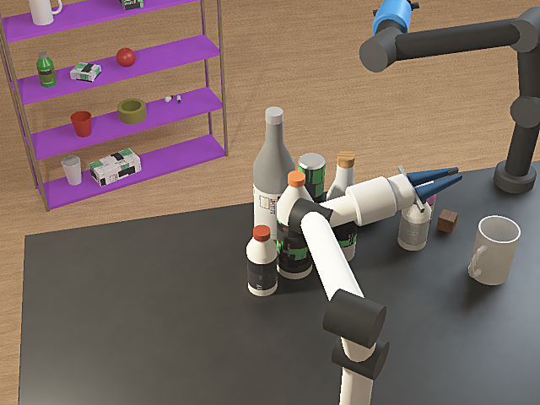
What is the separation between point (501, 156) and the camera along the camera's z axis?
123.51 inches

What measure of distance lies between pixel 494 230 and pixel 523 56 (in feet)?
1.096

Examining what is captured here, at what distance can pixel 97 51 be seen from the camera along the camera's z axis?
12.598ft

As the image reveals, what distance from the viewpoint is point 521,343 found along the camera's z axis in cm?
127.4

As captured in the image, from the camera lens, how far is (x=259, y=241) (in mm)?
1290

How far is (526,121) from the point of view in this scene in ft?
4.829

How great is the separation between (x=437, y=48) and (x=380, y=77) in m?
2.267

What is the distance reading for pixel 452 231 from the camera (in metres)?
1.491

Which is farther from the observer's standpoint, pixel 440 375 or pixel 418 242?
pixel 418 242

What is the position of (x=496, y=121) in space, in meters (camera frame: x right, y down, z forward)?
(1.004, -0.357, 3.334)

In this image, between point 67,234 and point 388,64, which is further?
point 67,234

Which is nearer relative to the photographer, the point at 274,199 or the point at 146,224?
the point at 274,199

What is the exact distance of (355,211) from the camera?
1.223 meters

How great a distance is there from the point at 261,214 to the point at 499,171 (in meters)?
0.543

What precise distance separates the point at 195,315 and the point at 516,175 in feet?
2.412

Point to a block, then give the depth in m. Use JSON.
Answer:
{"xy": [447, 221], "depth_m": 1.471}

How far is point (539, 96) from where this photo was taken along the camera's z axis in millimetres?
1450

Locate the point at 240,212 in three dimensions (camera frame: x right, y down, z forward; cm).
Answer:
(-6.0, 2.0, 153.8)
